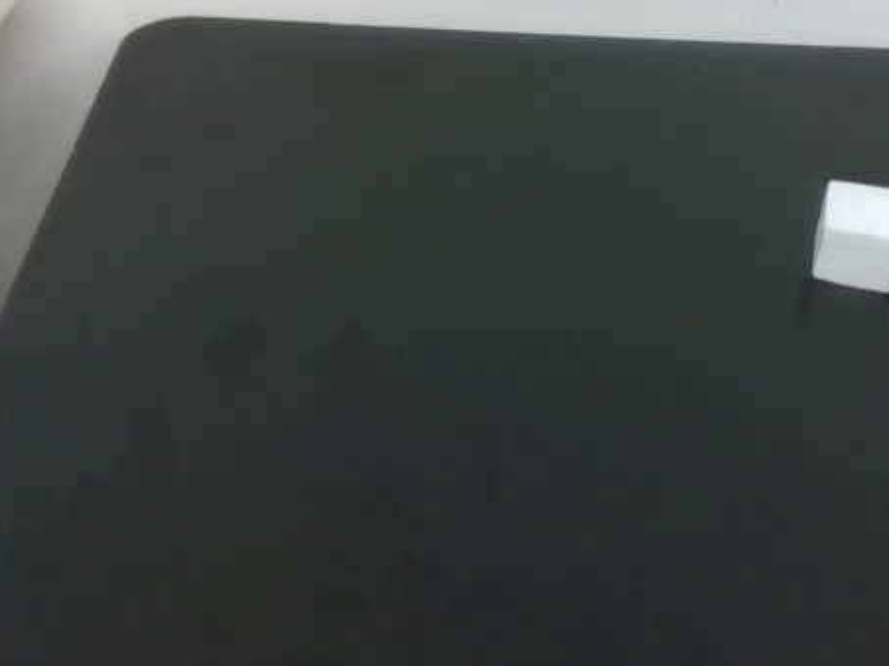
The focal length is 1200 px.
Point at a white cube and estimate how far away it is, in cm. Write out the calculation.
Location: (864, 225)
Edges: (855, 286), (871, 187)
Apparent span = √((871 - 855)² + (286 - 187)²) = 100 px
Actual span ≈ 4.1 cm
Distance from the camera = focal length × actual span / apparent span = 1200 × 4.1 / 100 = 49.2 cm
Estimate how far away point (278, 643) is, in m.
0.329
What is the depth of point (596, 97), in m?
0.573
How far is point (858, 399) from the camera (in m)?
0.424
